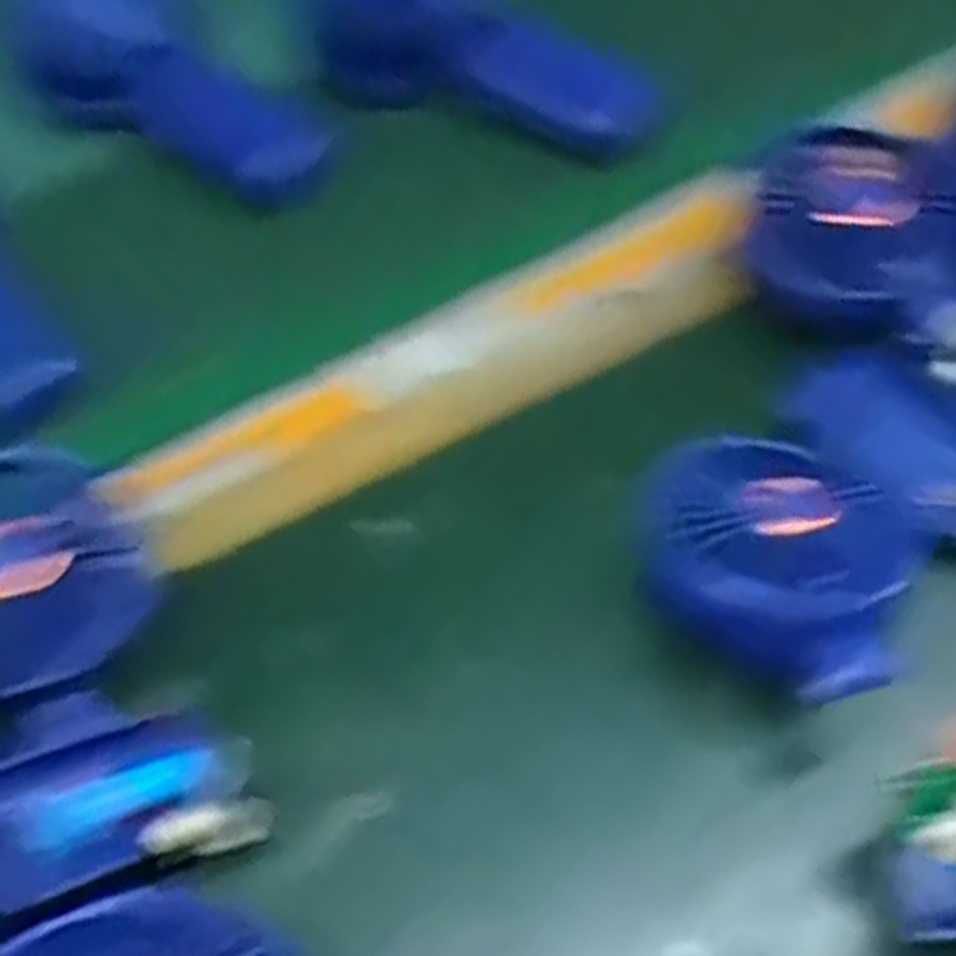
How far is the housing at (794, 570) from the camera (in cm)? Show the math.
Endpoints: (640, 568), (917, 568)
True size ≈ 9.2 cm
Apparent size = 917 - 640 = 277 px
Focal length ≈ 1190 px
Distance = focal length * true size / apparent size = 1190 * 9.2 / 277 = 39.5 cm
